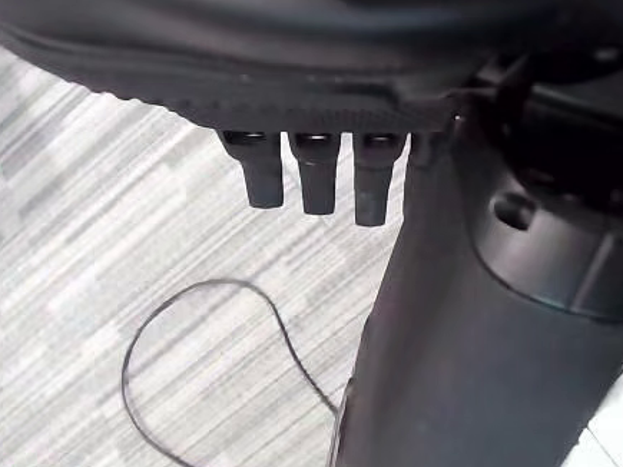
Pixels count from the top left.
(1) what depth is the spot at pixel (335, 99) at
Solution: 2.8 inches, roughly.
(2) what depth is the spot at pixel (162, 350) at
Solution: 31.7 inches, roughly.
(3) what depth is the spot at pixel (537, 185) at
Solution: 2.4 inches, roughly.
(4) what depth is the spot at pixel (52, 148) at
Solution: 39.2 inches, roughly.
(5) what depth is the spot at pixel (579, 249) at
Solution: 2.3 inches, roughly.
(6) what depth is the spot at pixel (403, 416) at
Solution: 3.8 inches, roughly.
